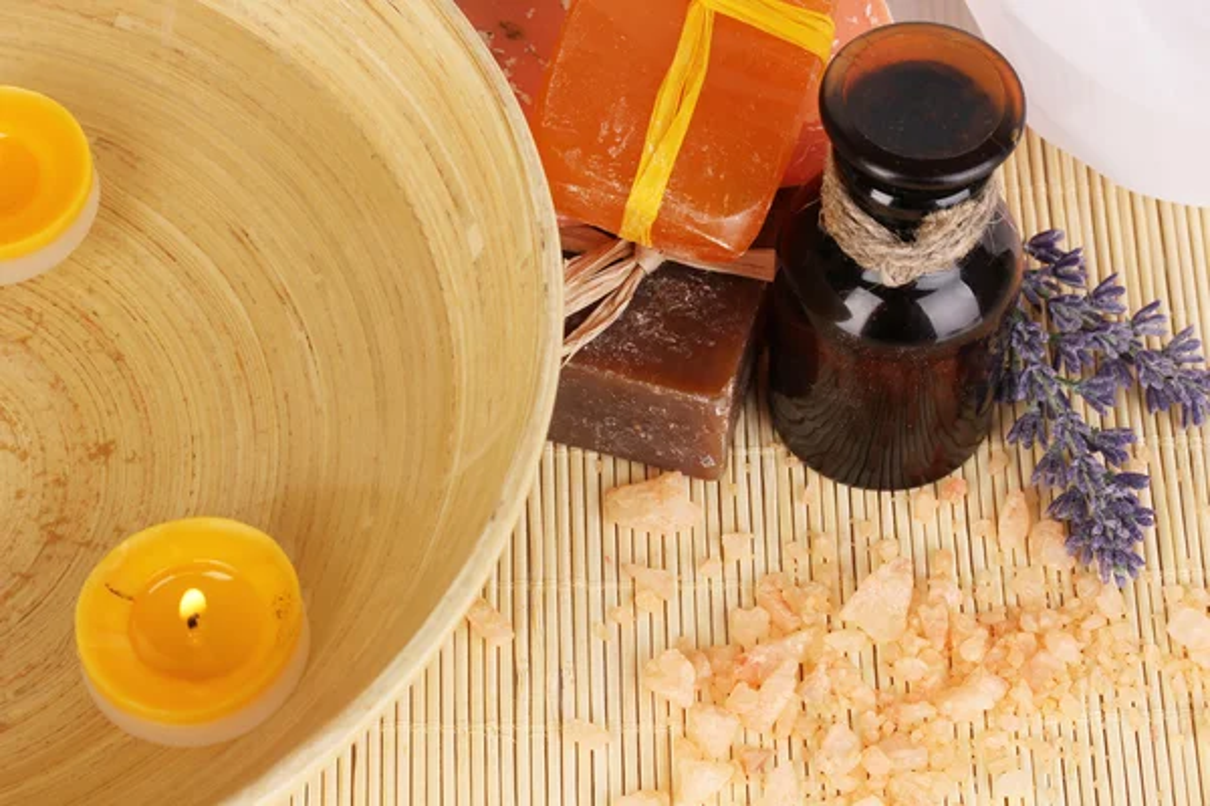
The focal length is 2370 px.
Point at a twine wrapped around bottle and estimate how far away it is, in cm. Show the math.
Position in the image: (898, 250)
Edges: (823, 230), (983, 234)
Span in pixels = √((983 - 823)² + (234 - 230)²) = 160 px
Real span ≈ 3.1 cm
Depth = focal length × real span / span in pixels = 2370 × 3.1 / 160 = 45.9 cm
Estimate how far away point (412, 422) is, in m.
0.43
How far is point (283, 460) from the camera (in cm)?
43.6
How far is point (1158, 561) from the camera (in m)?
0.52
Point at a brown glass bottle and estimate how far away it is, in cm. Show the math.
Position in the image: (916, 331)
Edges: (868, 484), (932, 25)
Span in pixels = √((932 - 868)² + (484 - 25)²) = 463 px
Real span ≈ 9.3 cm
Depth = focal length × real span / span in pixels = 2370 × 9.3 / 463 = 47.6 cm
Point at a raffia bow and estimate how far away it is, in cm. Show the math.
Position in the image: (624, 277)
Edges: (563, 289), (773, 252)
Span in pixels = √((773 - 563)² + (289 - 252)²) = 213 px
Real span ≈ 4.4 cm
Depth = focal length × real span / span in pixels = 2370 × 4.4 / 213 = 49.0 cm
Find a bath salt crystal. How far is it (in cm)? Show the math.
Position in the image: (654, 506)
Edges: (606, 506), (698, 506)
Span in pixels = 698 - 606 = 92 px
Real span ≈ 2.0 cm
Depth = focal length × real span / span in pixels = 2370 × 2.0 / 92 = 51.5 cm
